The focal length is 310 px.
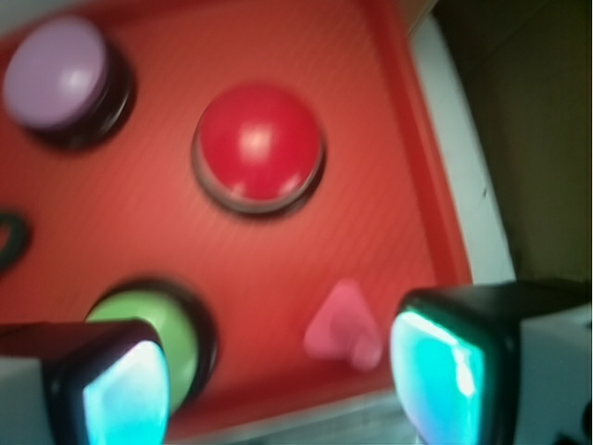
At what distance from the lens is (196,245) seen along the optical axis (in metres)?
0.206

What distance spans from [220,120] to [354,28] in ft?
0.451

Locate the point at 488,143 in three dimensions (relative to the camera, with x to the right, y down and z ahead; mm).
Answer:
(164, -66, 232)

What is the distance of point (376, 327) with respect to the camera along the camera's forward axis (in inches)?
8.08

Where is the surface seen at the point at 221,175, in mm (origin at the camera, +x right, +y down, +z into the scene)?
(-34, -29, 176)

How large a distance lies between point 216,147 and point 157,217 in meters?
0.069

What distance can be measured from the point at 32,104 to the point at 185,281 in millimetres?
148

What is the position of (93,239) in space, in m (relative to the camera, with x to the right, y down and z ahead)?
(-0.129, 0.009, 0.203)

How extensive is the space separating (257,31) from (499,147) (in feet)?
0.674

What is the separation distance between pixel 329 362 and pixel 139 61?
0.827 feet

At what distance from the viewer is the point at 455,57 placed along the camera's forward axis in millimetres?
239

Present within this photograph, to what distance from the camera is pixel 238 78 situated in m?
0.218

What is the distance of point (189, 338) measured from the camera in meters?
0.168

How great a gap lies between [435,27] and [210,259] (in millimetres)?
259

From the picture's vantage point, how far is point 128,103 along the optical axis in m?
0.213

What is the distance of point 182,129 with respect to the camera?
21.3 cm

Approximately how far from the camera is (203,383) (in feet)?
0.617

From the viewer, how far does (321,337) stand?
0.662 ft
